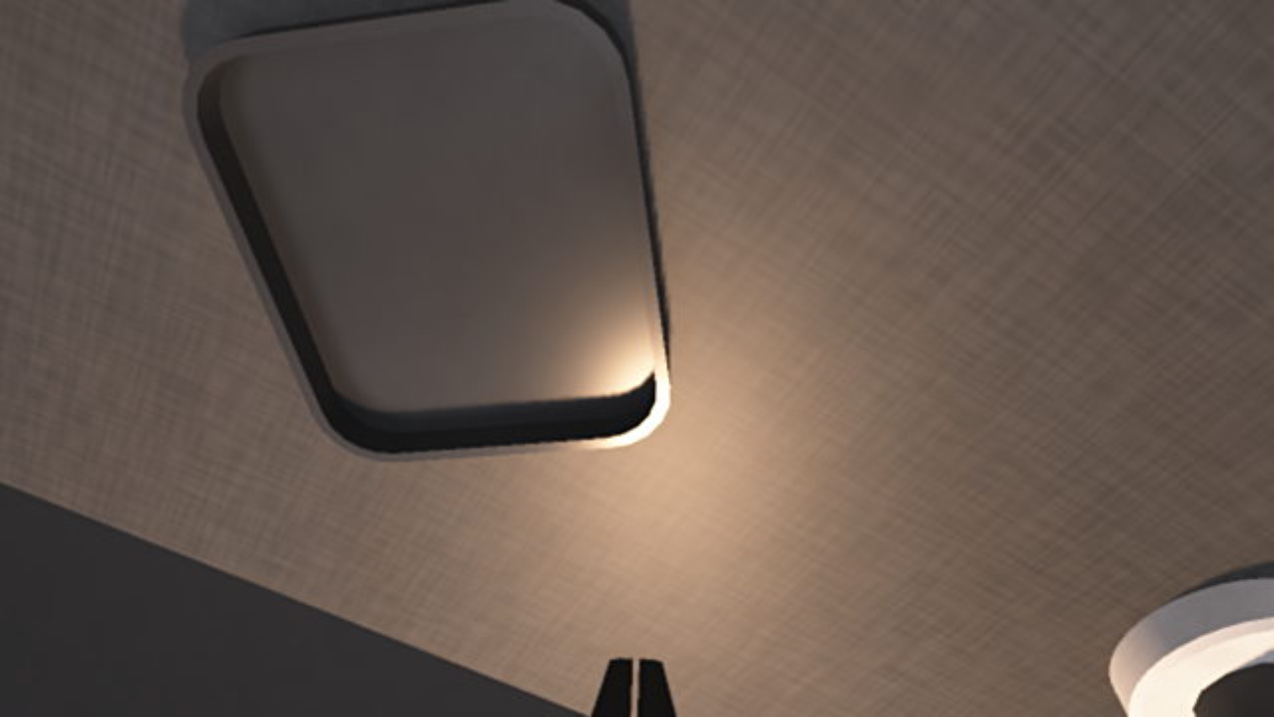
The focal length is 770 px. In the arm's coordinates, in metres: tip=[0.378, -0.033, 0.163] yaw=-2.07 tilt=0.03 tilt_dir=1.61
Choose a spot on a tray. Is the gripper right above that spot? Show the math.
Tray: at (444, 224)
Spot straight below the gripper: (656, 335)
Offset right in the image ≈ -0.063 m
Offset up in the image ≈ 0.027 m
Image right, in the arm's axes = (cos(yaw), sin(yaw)) = (cos(-2.07), sin(-2.07)) = (-0.479, -0.878)
Image up, in the arm's axes = (-sin(yaw), cos(yaw)) = (0.878, -0.479)
Move = offset right × image right + offset up × image up = -0.063 × (-0.479, -0.878) + 0.027 × (0.878, -0.479) = (0.054, 0.042) m
Goal = tip + move = (0.378, -0.033) + (0.054, 0.042) = (0.432, 0.009) m
Distance to move = √(0.054² + 0.042²) = 0.068 m
Lined up (within 0.02 m)? 0.068 ≥ 0.02, so no
